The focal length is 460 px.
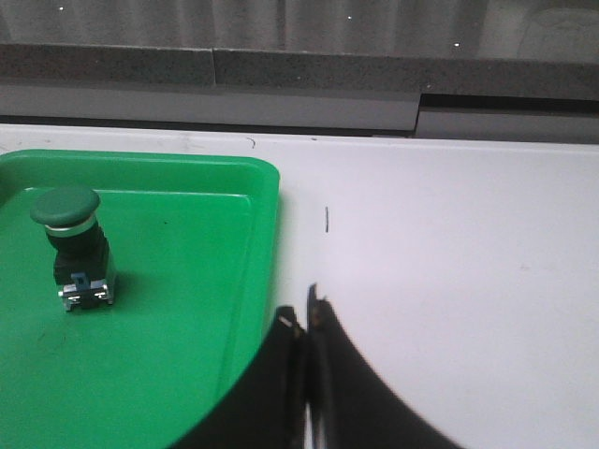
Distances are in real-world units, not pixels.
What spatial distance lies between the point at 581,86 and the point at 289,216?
0.339m

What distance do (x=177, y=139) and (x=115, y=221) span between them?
157mm

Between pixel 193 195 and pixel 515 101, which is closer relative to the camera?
pixel 193 195

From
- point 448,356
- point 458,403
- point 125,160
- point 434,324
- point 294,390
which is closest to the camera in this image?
point 294,390

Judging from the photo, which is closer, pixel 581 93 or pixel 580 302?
pixel 580 302

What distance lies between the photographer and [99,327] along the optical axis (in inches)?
11.53

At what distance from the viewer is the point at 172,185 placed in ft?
1.377

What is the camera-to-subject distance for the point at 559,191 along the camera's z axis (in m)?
0.441

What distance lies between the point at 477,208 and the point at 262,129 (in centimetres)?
25.8

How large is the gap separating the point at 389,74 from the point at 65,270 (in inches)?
14.20

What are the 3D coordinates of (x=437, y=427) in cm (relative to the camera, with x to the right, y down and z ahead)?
(7.5, 11.4, 24.7)

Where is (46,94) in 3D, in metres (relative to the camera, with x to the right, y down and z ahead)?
(-0.282, -0.135, 0.523)

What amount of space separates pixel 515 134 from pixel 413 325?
0.328 m

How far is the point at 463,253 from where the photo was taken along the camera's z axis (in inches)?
14.31

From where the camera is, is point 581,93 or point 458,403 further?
point 581,93

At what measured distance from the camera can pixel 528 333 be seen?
298mm

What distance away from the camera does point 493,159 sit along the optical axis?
0.492 metres

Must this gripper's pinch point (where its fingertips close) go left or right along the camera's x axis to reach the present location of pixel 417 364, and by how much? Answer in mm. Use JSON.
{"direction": "right", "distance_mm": 70}

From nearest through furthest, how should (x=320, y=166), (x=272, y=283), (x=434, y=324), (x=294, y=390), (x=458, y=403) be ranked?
(x=294, y=390) < (x=458, y=403) < (x=434, y=324) < (x=272, y=283) < (x=320, y=166)

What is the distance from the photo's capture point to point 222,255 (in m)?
0.352

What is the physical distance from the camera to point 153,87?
512 mm

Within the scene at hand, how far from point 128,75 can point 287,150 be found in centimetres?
18.7

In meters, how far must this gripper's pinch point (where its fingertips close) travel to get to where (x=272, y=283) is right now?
0.217

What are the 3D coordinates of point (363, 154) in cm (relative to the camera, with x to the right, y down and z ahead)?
(7.2, -6.4, 49.7)

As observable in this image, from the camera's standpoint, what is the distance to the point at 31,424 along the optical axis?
0.240 meters

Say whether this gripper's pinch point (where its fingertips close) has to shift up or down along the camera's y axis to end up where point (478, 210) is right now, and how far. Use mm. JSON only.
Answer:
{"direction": "up", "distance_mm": 34}

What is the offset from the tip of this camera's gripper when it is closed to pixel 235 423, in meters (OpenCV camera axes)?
(-0.012, -0.002, -0.049)
